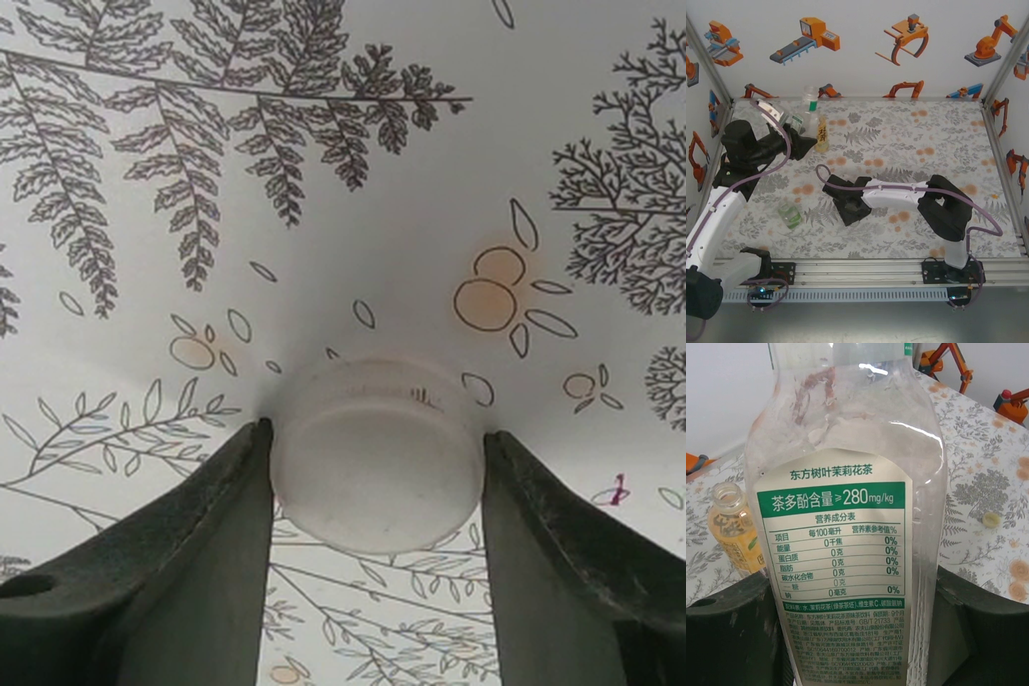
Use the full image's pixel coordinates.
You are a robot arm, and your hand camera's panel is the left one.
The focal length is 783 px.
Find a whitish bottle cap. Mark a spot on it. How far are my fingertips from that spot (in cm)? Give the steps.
Where the fingertips would meet: pixel (379, 442), depth ≈ 14.9 cm
Whitish bottle cap: pixel (375, 465), depth ≈ 13.6 cm
Forward = object depth − fingertip depth = 13.6 − 14.9 = -1.3 cm
Right of the fingertips ≈ 0.0 cm
Down from the fingertips ≈ 0.2 cm
Straight-line distance = √(forward² + right² + down²) = √((-1.3)² + 0.0² + 0.2²) = 1.3 cm
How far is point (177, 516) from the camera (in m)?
0.097
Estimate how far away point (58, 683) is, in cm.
5.0
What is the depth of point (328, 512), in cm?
14.2
